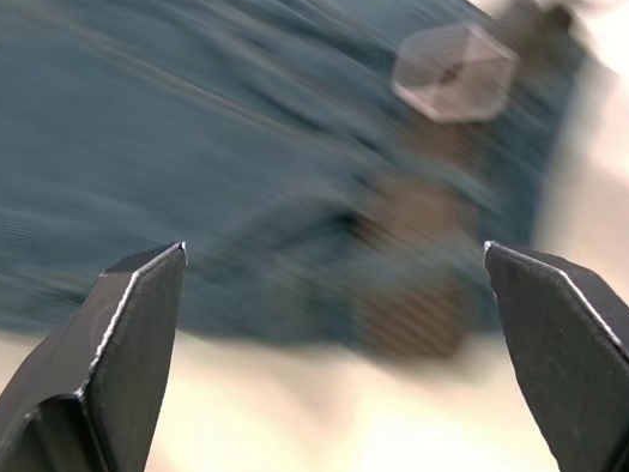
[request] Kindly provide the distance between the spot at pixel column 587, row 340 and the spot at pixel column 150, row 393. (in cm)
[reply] 6.9 cm
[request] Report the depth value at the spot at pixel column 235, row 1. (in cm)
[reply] 30.1 cm
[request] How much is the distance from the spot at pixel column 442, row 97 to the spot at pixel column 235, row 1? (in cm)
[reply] 14.7 cm
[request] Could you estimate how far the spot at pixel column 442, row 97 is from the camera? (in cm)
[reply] 26.8 cm
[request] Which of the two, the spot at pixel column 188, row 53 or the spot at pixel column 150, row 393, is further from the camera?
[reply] the spot at pixel column 188, row 53
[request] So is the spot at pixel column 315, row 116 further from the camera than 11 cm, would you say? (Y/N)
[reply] Y
